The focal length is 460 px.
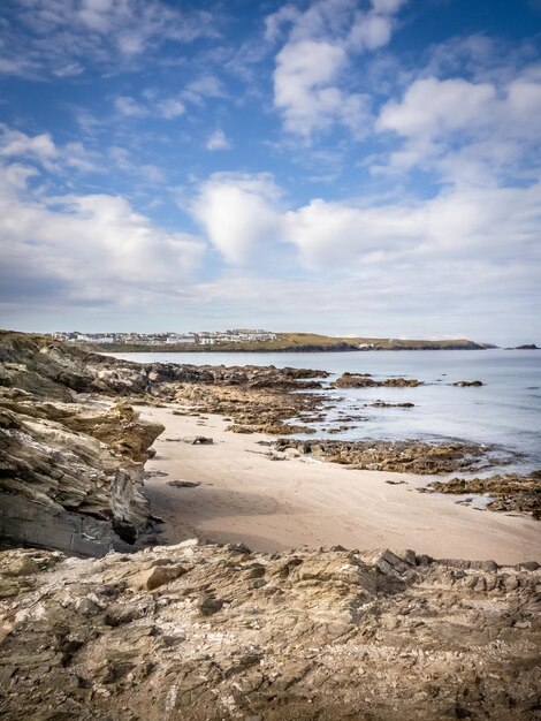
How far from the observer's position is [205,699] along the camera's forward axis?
4.12 metres

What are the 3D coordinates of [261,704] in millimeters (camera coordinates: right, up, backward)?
(-76, -3025, -4016)

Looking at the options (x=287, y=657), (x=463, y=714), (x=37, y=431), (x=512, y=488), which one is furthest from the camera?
(x=512, y=488)

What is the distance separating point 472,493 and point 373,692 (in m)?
15.4

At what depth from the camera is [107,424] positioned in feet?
48.0

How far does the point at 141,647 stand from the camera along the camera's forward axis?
4883 mm

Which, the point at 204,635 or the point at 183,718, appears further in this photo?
the point at 204,635

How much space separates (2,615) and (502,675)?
215 inches

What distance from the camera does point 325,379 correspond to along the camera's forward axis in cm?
7856

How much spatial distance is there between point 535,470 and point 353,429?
42.8 ft

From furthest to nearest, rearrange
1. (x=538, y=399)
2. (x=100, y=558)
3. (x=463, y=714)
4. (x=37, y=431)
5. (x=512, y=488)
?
(x=538, y=399), (x=512, y=488), (x=37, y=431), (x=100, y=558), (x=463, y=714)

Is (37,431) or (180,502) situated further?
(180,502)

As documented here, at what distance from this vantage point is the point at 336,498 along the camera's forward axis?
618 inches

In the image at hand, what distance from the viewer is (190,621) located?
5.34 m

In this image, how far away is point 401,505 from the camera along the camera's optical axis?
51.0 ft

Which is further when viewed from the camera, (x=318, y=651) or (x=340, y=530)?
(x=340, y=530)

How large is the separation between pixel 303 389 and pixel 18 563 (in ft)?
186

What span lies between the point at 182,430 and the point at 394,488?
14.6 meters

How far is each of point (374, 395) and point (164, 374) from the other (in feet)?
109

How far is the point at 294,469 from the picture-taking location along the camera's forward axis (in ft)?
64.5

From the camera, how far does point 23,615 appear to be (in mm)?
5434

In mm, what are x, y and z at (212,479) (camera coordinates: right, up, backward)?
(-2175, -4457, -17062)

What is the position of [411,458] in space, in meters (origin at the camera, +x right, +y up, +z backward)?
(7.01, -4.90, -22.69)
